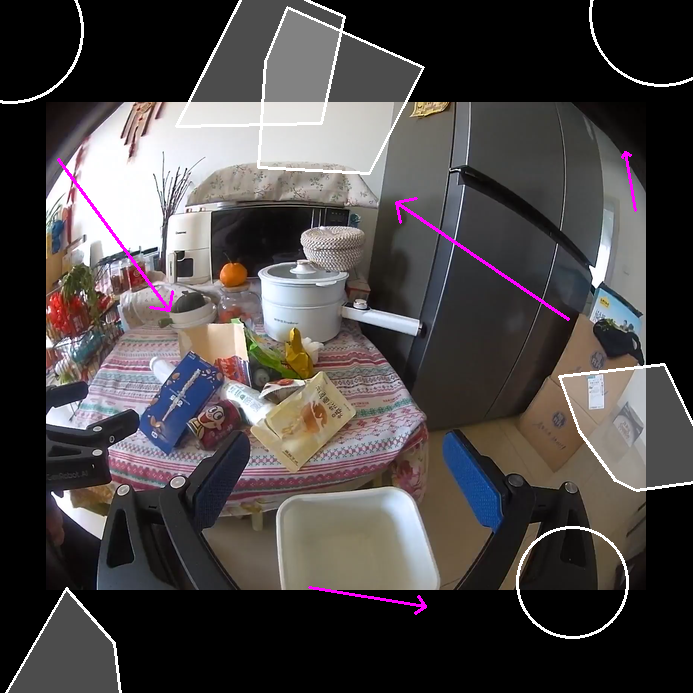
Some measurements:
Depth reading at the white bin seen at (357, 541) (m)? 0.403 metres from the camera.
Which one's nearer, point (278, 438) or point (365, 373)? That would be point (278, 438).
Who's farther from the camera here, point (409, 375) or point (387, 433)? Point (409, 375) lies farther out.
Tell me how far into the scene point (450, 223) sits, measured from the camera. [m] 0.399 metres from the camera.
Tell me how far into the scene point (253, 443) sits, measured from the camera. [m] Close to 0.334 metres.
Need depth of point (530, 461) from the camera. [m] Maybe 0.677 metres.
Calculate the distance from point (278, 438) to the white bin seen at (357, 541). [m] The distance is about 0.317 metres.
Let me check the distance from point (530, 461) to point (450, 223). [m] Best guess: 0.930 metres.
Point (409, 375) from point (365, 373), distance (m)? Roughly 0.177 metres.
